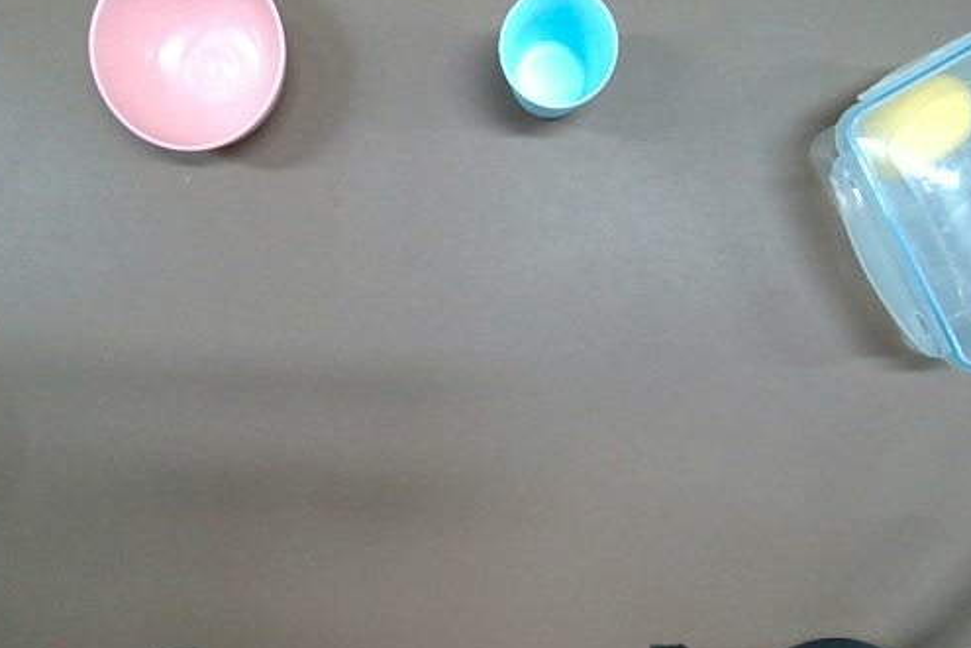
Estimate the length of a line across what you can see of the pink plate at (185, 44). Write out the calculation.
Actual size ≈ 13.7 cm
Edge pixels: (89, 48), (285, 48)
Size in pixels = 285 - 89 = 196 px
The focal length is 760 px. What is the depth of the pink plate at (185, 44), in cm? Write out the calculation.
Depth = focal length · actual size / size in pixels = 760 · 13.7 / 196 = 53.1 cm
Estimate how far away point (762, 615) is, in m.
0.617
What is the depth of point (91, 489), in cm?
61.6
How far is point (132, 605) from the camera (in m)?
0.628
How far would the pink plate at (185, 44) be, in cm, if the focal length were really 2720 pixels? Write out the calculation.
Depth = focal length · actual size / size in pixels = 2720 · 13.7 / 196 = 190.1 cm
